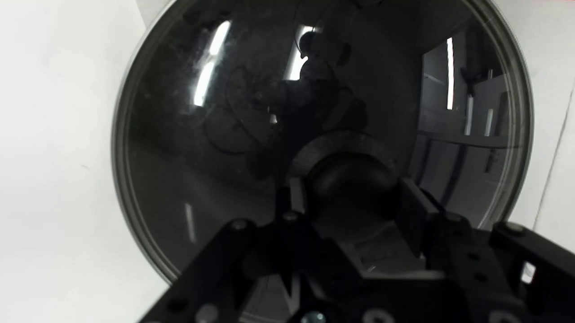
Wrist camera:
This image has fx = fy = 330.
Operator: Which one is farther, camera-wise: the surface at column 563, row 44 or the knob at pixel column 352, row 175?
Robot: Looks like the surface at column 563, row 44.
